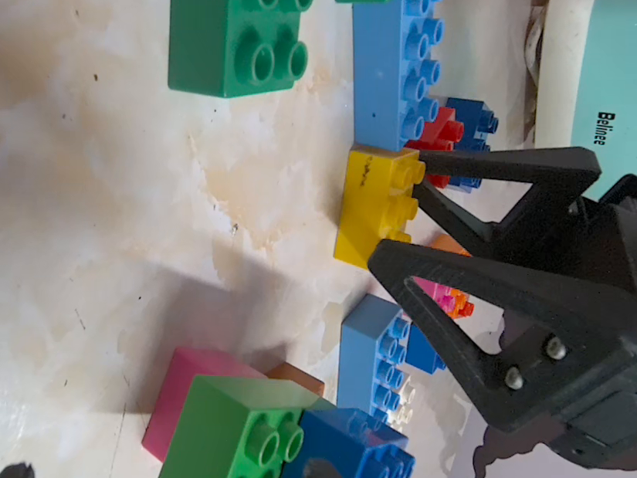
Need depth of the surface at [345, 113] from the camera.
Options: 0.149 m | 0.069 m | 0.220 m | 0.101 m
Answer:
0.220 m
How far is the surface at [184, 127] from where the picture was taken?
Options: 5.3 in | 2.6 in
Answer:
5.3 in
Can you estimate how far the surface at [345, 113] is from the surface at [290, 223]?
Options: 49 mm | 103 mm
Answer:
49 mm
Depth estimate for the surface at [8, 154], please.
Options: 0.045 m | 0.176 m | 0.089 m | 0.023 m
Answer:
0.089 m
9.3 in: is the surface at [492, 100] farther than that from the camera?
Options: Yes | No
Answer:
Yes
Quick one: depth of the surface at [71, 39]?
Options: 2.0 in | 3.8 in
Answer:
3.8 in
